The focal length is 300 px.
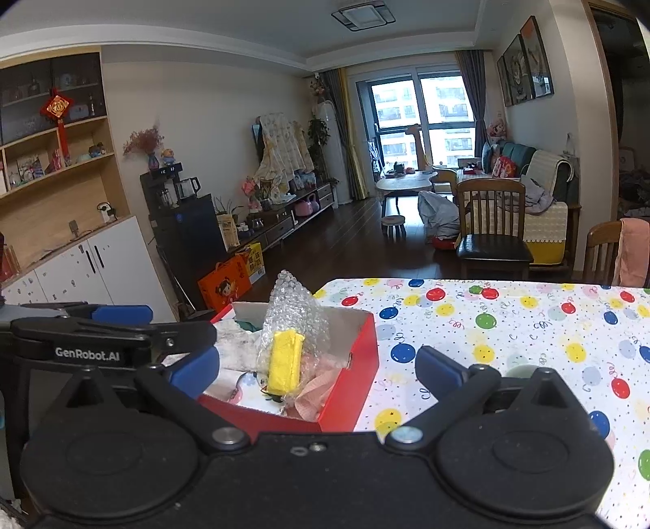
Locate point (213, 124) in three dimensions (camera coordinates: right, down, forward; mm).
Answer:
(-1076, -1574, 2696)

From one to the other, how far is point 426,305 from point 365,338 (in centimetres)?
25.9

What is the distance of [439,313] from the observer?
0.570 metres

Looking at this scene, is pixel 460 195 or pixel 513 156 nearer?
pixel 460 195

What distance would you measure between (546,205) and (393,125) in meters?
3.682

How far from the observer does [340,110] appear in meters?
4.333

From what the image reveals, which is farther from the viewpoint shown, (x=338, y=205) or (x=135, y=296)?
(x=338, y=205)

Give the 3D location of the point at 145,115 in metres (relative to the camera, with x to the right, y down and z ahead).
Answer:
(-1.441, -1.349, 1.951)

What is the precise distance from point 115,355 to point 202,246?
2.319m

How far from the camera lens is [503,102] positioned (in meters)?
3.239

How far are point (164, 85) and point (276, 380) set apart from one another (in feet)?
9.355

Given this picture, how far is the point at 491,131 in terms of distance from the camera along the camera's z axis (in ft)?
11.757

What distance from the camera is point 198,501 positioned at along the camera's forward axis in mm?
40

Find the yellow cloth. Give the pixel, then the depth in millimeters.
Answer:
[286,361], 379 millimeters

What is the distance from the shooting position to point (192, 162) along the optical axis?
2492 mm

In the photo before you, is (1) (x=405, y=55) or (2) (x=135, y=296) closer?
(2) (x=135, y=296)

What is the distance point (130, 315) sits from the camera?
0.713 ft

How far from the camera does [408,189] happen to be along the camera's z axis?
9.955 ft
